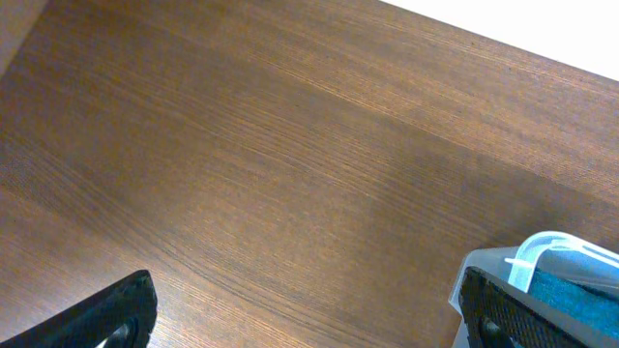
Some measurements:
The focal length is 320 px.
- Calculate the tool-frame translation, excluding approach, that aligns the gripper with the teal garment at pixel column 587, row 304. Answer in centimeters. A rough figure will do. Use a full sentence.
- The gripper should go 20 centimeters to the right and 11 centimeters down.
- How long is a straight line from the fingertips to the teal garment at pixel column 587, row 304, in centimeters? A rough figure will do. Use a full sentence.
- From the fingertips, the distance to the teal garment at pixel column 587, row 304 comes to 24 centimeters.
